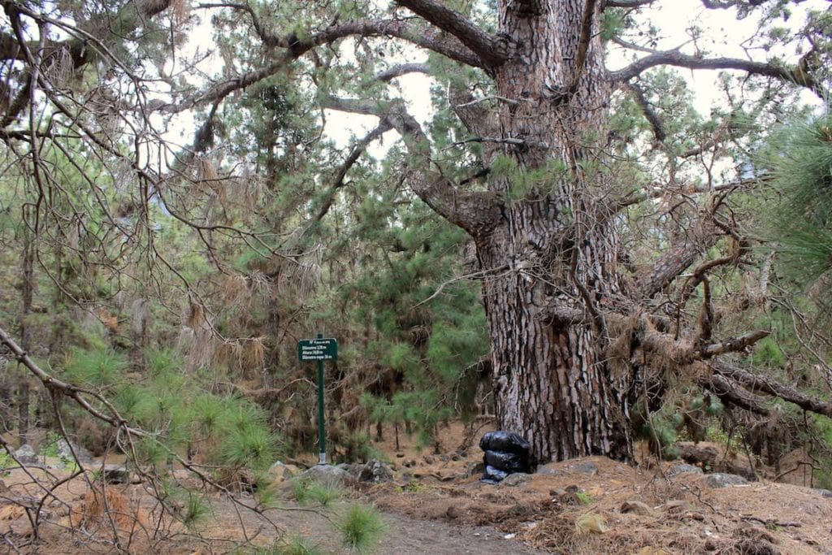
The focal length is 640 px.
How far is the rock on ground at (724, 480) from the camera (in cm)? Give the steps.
Opposite edges: (705, 482), (746, 479)
Physical span ≈ 30.9 cm
Span in the image = √((746 - 705)² + (482 - 479)²) = 41 px
Depth = focal length × physical span / span in the image = 640 × 30.9 / 41 = 482.3 cm
